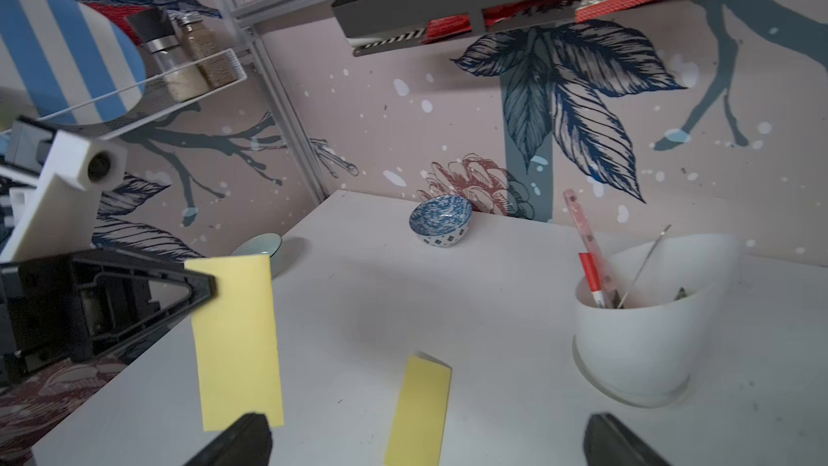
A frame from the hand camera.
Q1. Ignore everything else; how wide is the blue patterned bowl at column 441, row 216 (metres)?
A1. 0.115 metres

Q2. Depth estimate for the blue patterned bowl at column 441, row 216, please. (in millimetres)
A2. 665 millimetres

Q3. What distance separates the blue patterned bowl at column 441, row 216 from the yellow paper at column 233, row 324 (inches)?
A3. 18.5 inches

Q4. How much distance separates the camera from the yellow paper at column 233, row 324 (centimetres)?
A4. 23.7 centimetres

